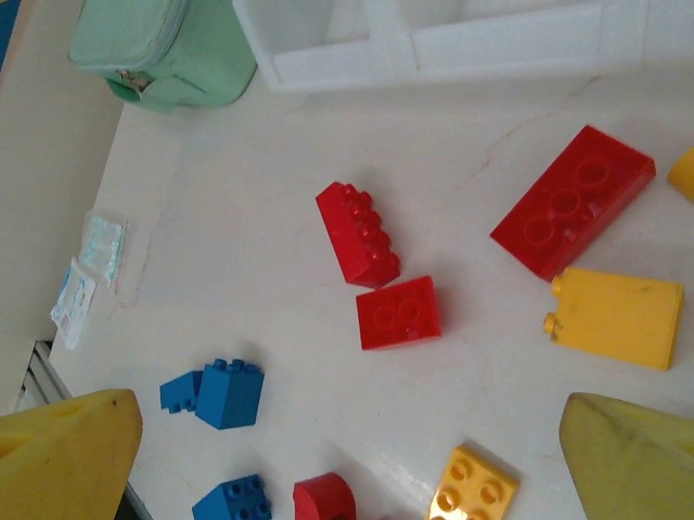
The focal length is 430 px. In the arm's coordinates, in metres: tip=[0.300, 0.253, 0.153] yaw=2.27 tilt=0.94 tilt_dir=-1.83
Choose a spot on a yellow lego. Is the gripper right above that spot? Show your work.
Yellow lego: at (622, 319)
Going straight down, the gripper lands at: (532, 390)
Gap right in the image: about 0.044 m
Gap up in the image: about 0.027 m
Image right, in the arm's axes = (cos(yaw), sin(yaw)) = (cos(2.27), sin(2.27)) = (-0.644, 0.765)
Image up, in the arm's axes = (-sin(yaw), cos(yaw)) = (-0.765, -0.644)
Move = gap right * image right + gap up * image up = 0.044 * (-0.644, 0.765) + 0.027 * (-0.765, -0.644) = (-0.049, 0.016) m
Goal = tip + move = (0.300, 0.253) + (-0.049, 0.016) = (0.251, 0.269) m
Length of the move = sqrt((-0.049)^2 + 0.016^2) = 0.052 m
Lined up (within 0.02 m)? 0.052 >= 0.02, so no
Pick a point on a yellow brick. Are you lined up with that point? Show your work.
Yellow brick: at (680, 178)
Going straight down, the gripper lands at: (532, 390)
Gap right in the image: about 0.069 m
Gap up in the image: about 0.085 m
Image right, in the arm's axes = (cos(yaw), sin(yaw)) = (cos(2.27), sin(2.27)) = (-0.644, 0.765)
Image up, in the arm's axes = (-sin(yaw), cos(yaw)) = (-0.765, -0.644)
Move = gap right * image right + gap up * image up = 0.069 * (-0.644, 0.765) + 0.085 * (-0.765, -0.644) = (-0.109, -0.002) m
Goal = tip + move = (0.300, 0.253) + (-0.109, -0.002) = (0.191, 0.251) m
Length of the move = sqrt((-0.109)^2 + (-0.002)^2) = 0.109 m
Lined up (within 0.02 m)? 0.109 >= 0.02, so no
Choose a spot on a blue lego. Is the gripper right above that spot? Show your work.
Blue lego: at (230, 387)
Going straight down, the gripper lands at: (532, 390)
Gap right in the image: about -0.192 m
Gap up in the image: about -0.003 m
Image right, in the arm's axes = (cos(yaw), sin(yaw)) = (cos(2.27), sin(2.27)) = (-0.644, 0.765)
Image up, in the arm's axes = (-sin(yaw), cos(yaw)) = (-0.765, -0.644)
Move = gap right * image right + gap up * image up = -0.192 * (-0.644, 0.765) + (-0.003) * (-0.765, -0.644) = (0.126, -0.145) m
Goal = tip + move = (0.300, 0.253) + (0.126, -0.145) = (0.426, 0.108) m
Length of the move = sqrt(0.126^2 + (-0.145)^2) = 0.192 m
Lined up (within 0.02 m)? 0.192 >= 0.02, so no
